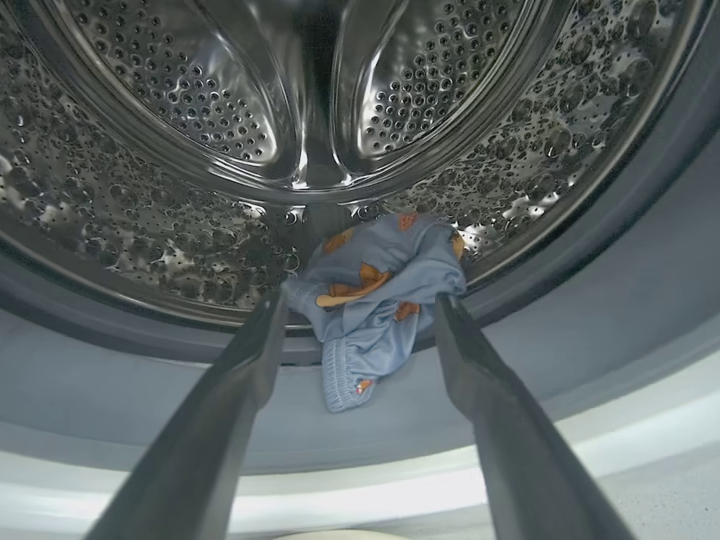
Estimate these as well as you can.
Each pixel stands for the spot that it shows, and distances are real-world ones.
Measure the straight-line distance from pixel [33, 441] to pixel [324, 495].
18.7 centimetres.

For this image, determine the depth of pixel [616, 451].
20.9 centimetres.

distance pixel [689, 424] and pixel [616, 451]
4.3 centimetres.

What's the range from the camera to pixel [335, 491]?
27.9 centimetres.

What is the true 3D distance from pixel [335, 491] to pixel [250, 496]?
6.3 centimetres.

